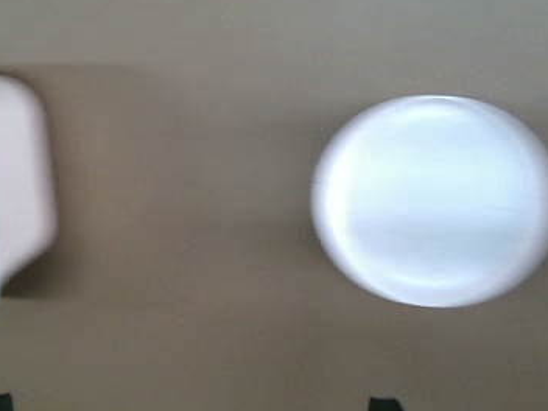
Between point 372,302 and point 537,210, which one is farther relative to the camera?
point 372,302

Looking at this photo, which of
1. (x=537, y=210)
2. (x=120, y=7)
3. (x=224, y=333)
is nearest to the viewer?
(x=537, y=210)

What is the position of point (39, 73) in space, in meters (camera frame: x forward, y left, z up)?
(0.588, 0.235, 0.132)

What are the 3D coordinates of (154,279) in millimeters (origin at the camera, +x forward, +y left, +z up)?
(622, 124, -77)

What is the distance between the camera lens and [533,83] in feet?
1.588

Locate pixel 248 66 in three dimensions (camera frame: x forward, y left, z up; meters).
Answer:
(0.535, 0.023, 0.125)

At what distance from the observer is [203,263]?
60.3cm

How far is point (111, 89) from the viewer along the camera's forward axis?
1.882ft

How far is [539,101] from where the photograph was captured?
486 mm

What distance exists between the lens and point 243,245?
0.586 metres

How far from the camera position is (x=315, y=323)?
23.22 inches

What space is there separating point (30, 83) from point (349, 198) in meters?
0.339

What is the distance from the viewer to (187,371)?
2.109 ft

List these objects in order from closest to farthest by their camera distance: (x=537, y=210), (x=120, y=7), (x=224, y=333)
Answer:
1. (x=537, y=210)
2. (x=120, y=7)
3. (x=224, y=333)

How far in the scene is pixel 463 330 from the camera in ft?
1.820

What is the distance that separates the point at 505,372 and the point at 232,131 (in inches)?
12.95

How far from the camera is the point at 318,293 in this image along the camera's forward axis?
0.580 meters

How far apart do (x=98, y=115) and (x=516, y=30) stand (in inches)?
14.98

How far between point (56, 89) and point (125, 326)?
260 mm

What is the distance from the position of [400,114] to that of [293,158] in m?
0.102

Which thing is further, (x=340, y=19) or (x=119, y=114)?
(x=119, y=114)

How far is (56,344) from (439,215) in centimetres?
44.6

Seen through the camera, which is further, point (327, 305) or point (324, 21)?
point (327, 305)
